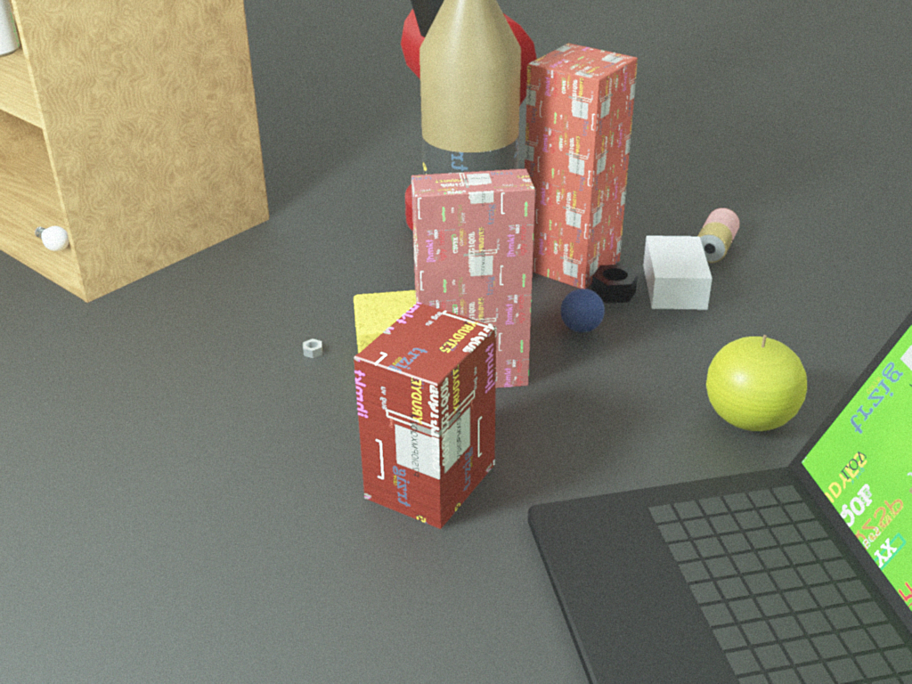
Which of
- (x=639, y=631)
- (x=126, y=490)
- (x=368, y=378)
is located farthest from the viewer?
(x=126, y=490)

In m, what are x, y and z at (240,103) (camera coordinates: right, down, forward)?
(-0.219, -0.242, 1.070)

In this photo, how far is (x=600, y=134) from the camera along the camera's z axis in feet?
3.105

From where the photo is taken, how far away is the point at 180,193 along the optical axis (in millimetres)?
1054

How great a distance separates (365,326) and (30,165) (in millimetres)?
602

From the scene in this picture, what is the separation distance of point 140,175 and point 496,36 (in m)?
0.372

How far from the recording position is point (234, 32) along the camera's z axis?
1033mm

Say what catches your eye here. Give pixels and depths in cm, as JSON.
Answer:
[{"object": "nut", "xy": [313, 348], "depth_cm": 93.2}]

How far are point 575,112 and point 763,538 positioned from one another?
0.415 metres

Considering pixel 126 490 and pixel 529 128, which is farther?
pixel 529 128

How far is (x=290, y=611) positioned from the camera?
0.692 metres

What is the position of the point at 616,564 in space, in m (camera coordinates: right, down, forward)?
(0.108, 0.149, 0.708)

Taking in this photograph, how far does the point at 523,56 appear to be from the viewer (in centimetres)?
101.2

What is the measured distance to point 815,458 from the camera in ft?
2.524

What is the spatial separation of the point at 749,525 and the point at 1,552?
524 millimetres

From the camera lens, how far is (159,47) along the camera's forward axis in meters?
0.975

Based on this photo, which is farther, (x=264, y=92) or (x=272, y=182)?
(x=264, y=92)

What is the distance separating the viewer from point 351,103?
4.736 ft
